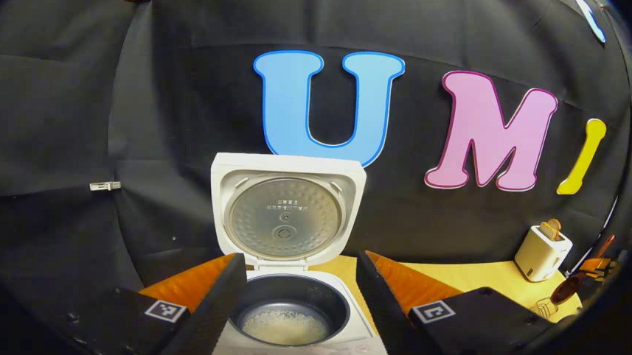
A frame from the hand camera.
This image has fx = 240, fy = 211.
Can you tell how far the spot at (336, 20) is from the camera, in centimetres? 41.3 centimetres
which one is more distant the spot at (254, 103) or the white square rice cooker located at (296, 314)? the spot at (254, 103)
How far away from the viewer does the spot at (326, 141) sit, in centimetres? 53.1 centimetres
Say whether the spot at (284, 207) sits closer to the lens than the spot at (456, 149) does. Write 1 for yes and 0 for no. 1
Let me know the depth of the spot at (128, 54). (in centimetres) 47.3 centimetres
